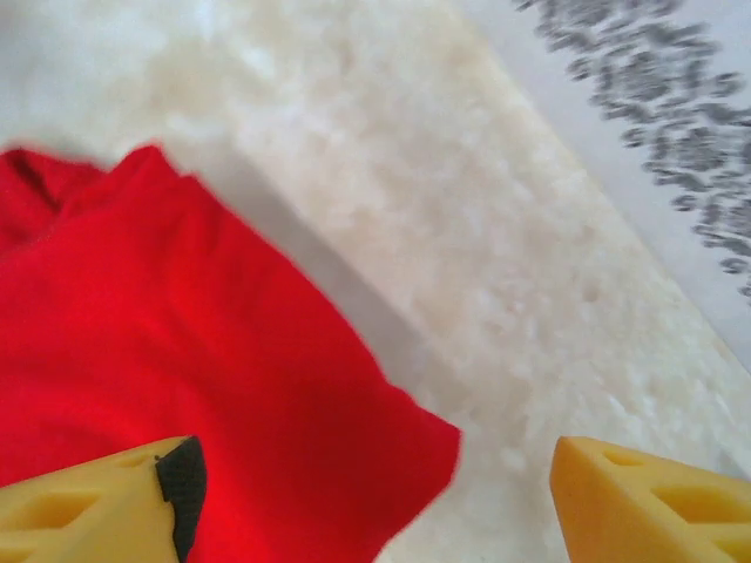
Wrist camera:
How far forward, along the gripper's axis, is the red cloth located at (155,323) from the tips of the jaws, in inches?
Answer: Roughly 2.6 inches ahead of the tips.
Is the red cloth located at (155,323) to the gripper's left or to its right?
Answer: From what I can see, left.
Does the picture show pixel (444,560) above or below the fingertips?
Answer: In the picture, pixel (444,560) is below the fingertips.
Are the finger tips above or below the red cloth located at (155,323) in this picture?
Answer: The finger tips appear below the red cloth located at (155,323) in the picture.
